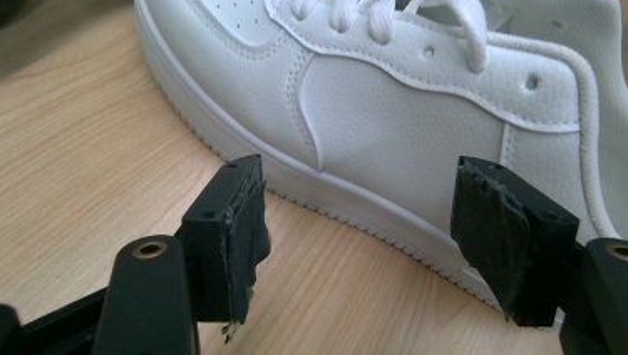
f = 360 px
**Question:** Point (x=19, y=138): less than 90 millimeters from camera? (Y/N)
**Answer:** N.

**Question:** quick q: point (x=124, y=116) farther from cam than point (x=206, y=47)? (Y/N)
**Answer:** Y.

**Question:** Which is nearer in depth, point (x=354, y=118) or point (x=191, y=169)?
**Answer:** point (x=354, y=118)

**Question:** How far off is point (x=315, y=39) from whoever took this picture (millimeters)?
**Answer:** 131

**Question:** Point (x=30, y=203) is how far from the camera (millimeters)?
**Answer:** 147

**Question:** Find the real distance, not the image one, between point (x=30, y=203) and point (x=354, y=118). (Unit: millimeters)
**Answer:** 133

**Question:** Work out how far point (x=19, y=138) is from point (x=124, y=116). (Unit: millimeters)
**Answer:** 42

